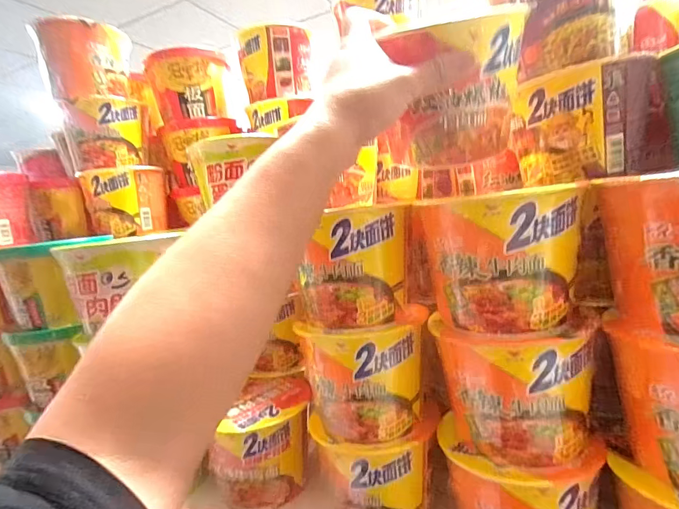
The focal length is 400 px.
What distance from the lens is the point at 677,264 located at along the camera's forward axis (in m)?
0.265

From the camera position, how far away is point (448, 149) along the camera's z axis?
34.0 cm

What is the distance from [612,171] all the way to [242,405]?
473mm

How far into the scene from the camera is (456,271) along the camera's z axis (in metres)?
0.322

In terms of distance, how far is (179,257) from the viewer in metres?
0.230

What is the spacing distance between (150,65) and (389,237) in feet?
1.787

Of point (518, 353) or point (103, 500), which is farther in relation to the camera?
point (518, 353)

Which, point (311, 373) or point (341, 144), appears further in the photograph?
point (311, 373)

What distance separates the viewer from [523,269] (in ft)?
0.977

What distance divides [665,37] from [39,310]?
811mm

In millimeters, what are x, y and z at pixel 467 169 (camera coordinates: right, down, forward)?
(174, -115, 549)

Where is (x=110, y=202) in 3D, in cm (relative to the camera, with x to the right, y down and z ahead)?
(-36.1, -8.2, 63.5)

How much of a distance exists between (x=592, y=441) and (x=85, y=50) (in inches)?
31.43

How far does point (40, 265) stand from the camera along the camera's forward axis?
0.518 metres

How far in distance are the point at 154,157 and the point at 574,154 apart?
68.2cm

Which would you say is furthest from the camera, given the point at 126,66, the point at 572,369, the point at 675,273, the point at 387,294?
the point at 126,66

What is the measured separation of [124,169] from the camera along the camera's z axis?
25.02 inches

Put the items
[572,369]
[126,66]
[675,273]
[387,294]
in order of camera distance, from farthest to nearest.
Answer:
[126,66]
[387,294]
[572,369]
[675,273]

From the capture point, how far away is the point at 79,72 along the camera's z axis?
60.8 centimetres

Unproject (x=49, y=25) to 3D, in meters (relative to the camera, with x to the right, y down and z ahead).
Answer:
(-0.417, -0.330, 0.580)

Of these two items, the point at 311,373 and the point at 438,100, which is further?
the point at 311,373

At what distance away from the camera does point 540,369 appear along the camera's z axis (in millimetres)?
303

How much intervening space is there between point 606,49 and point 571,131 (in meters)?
0.074
